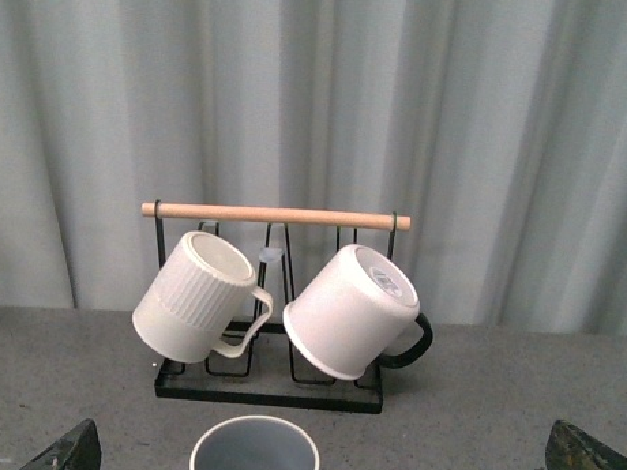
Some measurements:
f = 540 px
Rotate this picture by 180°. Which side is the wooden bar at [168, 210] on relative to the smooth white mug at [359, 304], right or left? Right.
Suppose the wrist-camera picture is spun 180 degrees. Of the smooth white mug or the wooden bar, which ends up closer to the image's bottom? The wooden bar.
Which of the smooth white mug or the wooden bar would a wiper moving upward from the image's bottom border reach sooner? The smooth white mug.
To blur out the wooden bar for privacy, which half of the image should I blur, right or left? Left.
